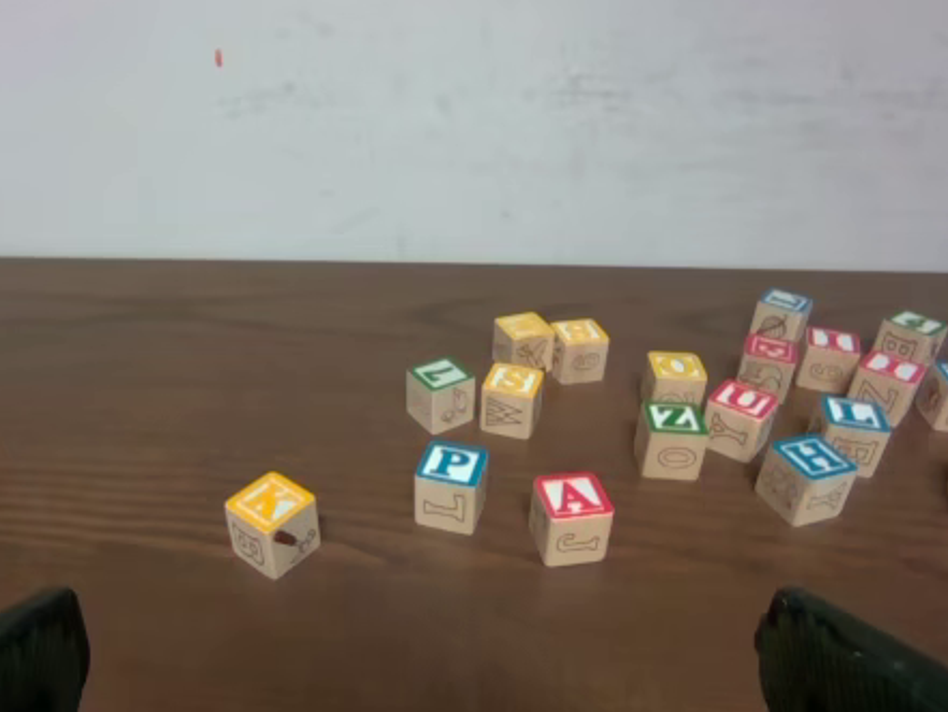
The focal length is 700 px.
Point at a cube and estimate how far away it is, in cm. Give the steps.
Location: (452, 467)
Opposite edges: (443, 530), (457, 443)
Apparent size = √((457 - 443)² + (530 - 443)²) = 88 px
True size ≈ 4.3 cm
Distance from the camera = focal length × true size / apparent size = 700 × 4.3 / 88 = 34.2 cm
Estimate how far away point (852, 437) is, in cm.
36.2
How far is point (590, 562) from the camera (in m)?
0.323
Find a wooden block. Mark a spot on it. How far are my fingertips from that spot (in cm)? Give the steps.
Where the fingertips would meet: pixel (411, 629), depth ≈ 9.5 cm
Wooden block: pixel (807, 478), depth ≈ 32.7 cm
Forward = object depth - fingertip depth = 32.7 - 9.5 = 23.2 cm
Right of the fingertips ≈ 18.4 cm
Down from the fingertips ≈ 1.2 cm
Straight-line distance = √(forward² + right² + down²) = √(23.2² + 18.4² + 1.2²) = 29.6 cm
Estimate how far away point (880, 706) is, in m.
0.068
